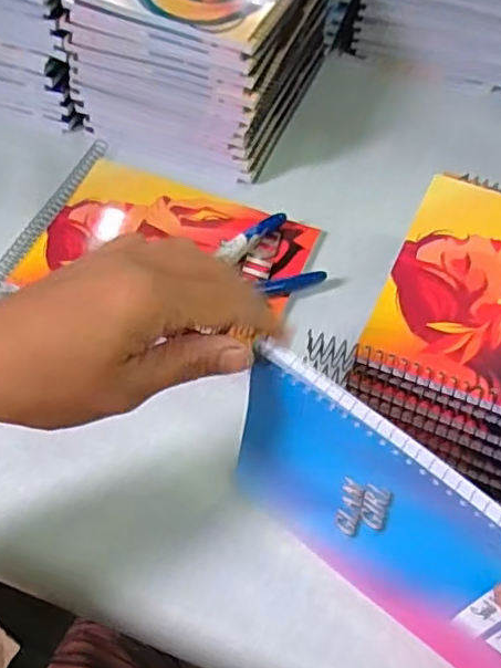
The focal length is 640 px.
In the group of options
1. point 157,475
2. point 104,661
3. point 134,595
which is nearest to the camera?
point 134,595

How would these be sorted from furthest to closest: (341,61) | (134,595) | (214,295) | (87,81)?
1. (341,61)
2. (87,81)
3. (134,595)
4. (214,295)

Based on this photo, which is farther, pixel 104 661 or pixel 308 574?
pixel 104 661

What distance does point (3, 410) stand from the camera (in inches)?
9.01

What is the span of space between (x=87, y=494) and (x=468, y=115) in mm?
490

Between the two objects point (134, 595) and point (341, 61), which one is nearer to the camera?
point (134, 595)

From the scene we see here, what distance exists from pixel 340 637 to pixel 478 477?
0.382 feet

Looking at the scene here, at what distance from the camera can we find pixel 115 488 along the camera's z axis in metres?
0.385

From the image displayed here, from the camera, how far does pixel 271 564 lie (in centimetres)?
35.8

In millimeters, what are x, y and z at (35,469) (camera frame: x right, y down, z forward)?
(-135, 85, 387)

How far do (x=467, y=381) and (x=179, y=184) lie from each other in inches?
12.45

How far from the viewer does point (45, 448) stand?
394 millimetres

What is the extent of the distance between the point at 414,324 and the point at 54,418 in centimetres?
19.2

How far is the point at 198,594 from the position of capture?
13.81 inches

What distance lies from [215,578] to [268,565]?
3.2 centimetres

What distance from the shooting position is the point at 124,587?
1.155 ft

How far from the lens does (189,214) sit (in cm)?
51.7

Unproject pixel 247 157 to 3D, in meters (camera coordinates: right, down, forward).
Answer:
(-0.003, -0.141, 0.527)

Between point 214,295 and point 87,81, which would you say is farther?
point 87,81

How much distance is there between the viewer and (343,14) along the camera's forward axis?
2.049 ft

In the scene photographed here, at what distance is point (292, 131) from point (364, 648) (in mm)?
433

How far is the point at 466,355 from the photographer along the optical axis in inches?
12.91

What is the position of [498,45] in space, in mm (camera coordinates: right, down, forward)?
(219, -253, 602)
